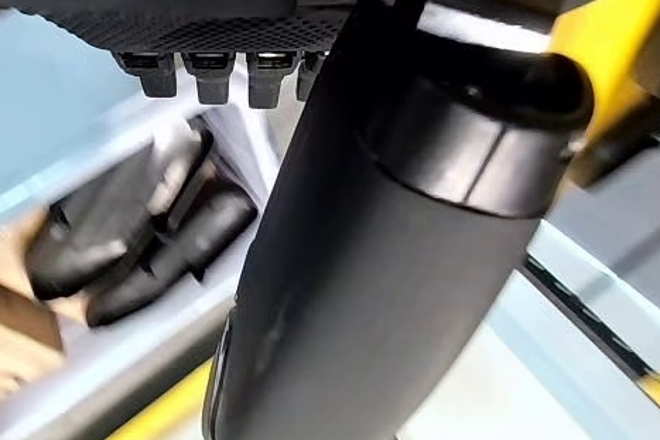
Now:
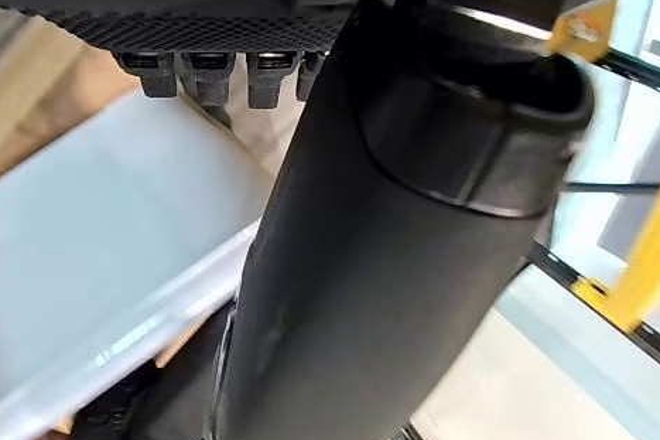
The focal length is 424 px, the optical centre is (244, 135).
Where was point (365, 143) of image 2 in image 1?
on the gripper
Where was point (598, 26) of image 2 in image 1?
hidden
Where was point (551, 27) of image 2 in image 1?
on the gripper
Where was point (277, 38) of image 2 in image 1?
on the gripper
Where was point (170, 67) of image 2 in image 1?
on the gripper
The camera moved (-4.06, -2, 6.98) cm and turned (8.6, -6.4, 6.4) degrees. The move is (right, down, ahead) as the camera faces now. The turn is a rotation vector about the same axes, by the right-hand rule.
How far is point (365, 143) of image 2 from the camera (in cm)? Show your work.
Same point in image 1: it moves with the camera, so can't triangulate
Depth ≈ 5.5 cm
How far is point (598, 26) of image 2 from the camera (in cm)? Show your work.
Same point in image 1: hidden, so can't triangulate
Depth ≈ 80.7 cm
